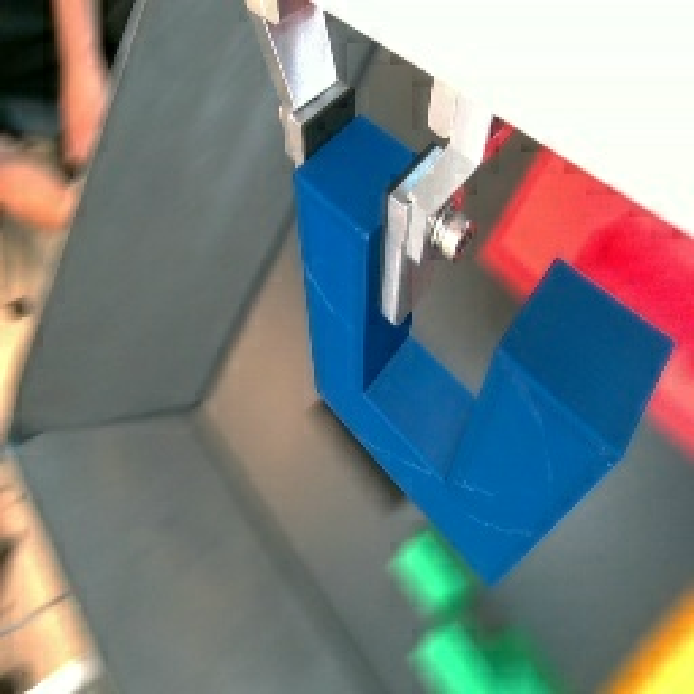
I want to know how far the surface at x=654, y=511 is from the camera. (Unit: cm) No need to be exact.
Approximately 35 cm

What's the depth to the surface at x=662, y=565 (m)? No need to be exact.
Approximately 0.35 m

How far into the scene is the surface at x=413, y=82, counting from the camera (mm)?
Approximately 448 mm

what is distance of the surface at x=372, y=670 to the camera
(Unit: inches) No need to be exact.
Approximately 18 in

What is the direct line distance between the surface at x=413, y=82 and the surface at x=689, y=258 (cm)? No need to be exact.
Approximately 28 cm

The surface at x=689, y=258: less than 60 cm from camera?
Yes

